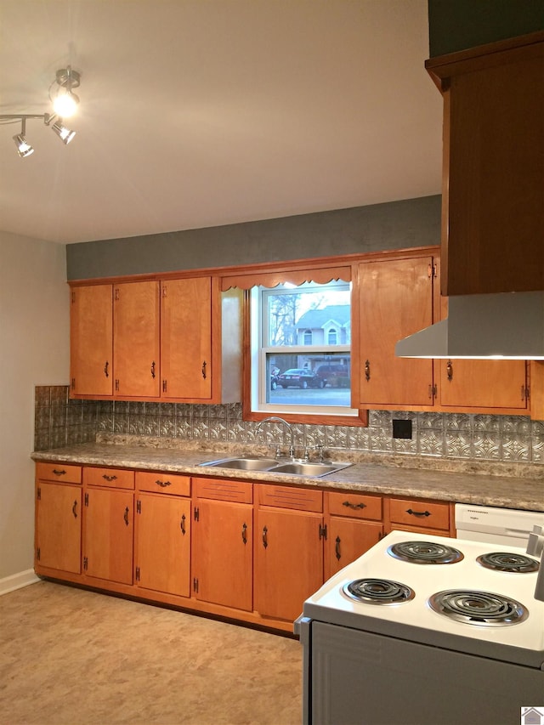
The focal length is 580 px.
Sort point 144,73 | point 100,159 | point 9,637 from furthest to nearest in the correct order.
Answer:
1. point 9,637
2. point 100,159
3. point 144,73

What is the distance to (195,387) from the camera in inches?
164

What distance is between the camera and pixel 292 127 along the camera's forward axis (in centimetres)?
246

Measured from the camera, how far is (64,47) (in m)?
1.82

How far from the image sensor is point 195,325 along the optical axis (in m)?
4.16

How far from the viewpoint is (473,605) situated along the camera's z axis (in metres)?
1.57

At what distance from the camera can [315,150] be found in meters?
2.72

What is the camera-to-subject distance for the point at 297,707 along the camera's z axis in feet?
8.97

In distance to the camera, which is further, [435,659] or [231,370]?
[231,370]

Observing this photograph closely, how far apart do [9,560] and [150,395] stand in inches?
61.9

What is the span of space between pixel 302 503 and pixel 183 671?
109 centimetres

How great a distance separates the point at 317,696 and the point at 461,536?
1591 mm

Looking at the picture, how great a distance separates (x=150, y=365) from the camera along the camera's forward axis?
14.3 ft

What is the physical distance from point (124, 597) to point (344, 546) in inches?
69.6

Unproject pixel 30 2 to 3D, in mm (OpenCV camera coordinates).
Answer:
(-670, -997, 1604)

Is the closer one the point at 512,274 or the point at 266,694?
the point at 512,274

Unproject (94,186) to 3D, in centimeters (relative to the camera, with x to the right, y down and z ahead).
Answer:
(-98, -97, 321)

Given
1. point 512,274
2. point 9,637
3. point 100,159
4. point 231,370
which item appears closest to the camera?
point 512,274

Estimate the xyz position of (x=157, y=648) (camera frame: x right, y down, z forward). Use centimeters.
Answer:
(-65, 163, 331)

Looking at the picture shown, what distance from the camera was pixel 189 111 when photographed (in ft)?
7.48

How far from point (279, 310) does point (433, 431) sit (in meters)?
1.48

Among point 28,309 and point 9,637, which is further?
point 28,309

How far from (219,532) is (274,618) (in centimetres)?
61
